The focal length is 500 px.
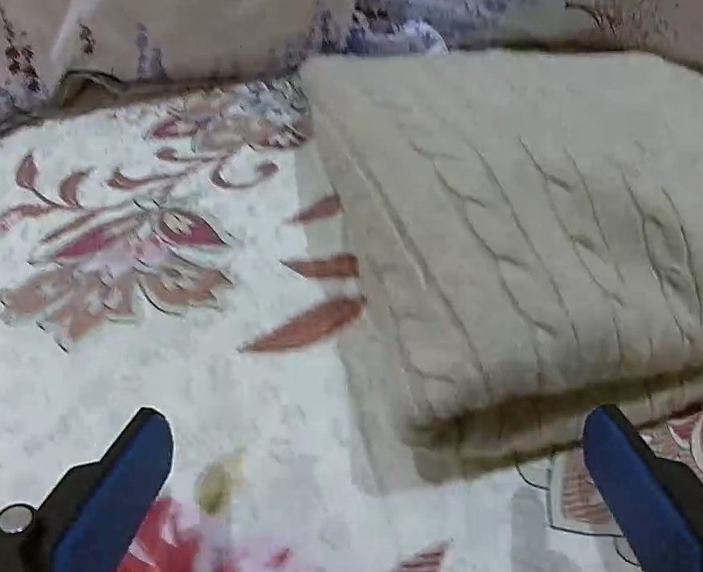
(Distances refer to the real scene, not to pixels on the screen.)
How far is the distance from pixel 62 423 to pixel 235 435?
59mm

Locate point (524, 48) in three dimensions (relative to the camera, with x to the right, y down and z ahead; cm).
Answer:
(13.1, -18.4, 34.0)

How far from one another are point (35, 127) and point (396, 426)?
0.293 metres

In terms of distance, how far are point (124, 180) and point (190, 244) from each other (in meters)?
0.068

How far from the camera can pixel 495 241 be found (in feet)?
0.427

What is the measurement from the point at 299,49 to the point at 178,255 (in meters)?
0.174

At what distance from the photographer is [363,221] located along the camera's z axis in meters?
0.152

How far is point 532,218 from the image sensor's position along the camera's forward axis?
135mm

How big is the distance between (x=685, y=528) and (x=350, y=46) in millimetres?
333

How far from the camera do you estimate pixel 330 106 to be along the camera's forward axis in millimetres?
197

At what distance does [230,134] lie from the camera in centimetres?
25.8

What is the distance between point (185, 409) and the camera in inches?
5.68

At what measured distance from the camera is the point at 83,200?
0.220 metres

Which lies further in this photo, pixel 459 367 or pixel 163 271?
pixel 163 271

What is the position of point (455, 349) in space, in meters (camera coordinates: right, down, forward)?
(0.024, 0.015, 0.113)

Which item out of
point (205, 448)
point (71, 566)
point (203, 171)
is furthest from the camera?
point (203, 171)

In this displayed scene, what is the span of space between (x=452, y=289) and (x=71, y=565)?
0.103 metres

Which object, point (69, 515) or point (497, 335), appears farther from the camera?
point (497, 335)

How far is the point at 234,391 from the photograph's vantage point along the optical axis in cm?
14.9

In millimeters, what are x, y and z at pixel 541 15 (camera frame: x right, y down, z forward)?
(140, -205, 319)

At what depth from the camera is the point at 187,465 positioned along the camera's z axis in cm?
13.1

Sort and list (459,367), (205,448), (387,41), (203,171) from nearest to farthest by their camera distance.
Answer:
(459,367)
(205,448)
(203,171)
(387,41)

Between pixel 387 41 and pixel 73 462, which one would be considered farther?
pixel 387 41
